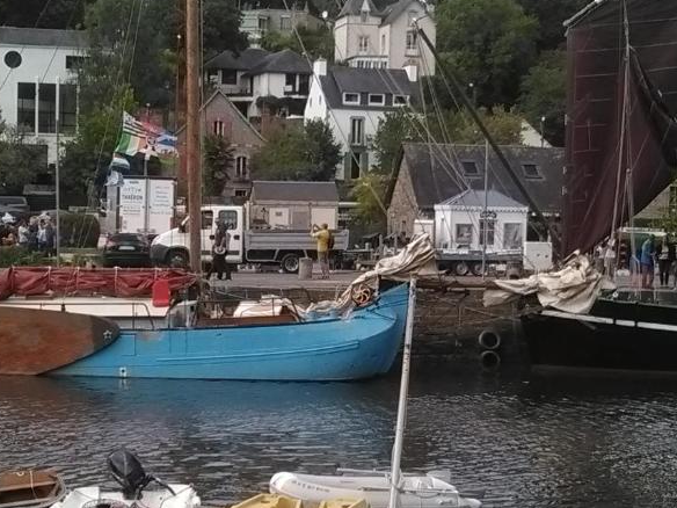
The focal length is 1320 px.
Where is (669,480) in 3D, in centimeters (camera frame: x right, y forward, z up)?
(614, 2419, -420)

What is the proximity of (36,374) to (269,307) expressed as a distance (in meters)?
6.42

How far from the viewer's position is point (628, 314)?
38459 millimetres

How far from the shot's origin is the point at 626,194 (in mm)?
38934

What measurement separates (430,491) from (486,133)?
1971cm

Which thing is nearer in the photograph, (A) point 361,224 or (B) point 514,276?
(B) point 514,276

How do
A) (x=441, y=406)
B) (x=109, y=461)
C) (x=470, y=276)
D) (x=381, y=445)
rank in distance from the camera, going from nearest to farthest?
(x=109, y=461)
(x=381, y=445)
(x=441, y=406)
(x=470, y=276)

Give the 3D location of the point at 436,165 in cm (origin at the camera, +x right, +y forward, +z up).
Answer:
(459, 6193, 414)

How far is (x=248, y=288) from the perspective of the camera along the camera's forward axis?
41.2m

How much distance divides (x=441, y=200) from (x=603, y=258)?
2024 centimetres

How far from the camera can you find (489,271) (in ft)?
161

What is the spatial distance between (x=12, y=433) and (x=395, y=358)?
12.7 meters

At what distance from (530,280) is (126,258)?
15660 mm

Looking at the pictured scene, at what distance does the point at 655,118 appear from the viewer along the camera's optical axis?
3930 cm

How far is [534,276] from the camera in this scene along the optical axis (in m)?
38.4

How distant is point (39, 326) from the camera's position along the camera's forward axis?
34.7 meters

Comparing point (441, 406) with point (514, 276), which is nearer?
point (441, 406)

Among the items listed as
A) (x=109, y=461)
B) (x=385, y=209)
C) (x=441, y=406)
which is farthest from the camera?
(x=385, y=209)

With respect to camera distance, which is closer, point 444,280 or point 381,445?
point 381,445

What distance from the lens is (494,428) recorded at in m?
29.3

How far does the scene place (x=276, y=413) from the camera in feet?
100

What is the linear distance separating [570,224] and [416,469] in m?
16.9

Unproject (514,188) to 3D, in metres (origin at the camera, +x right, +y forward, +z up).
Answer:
(8.27, 62.17, 3.07)
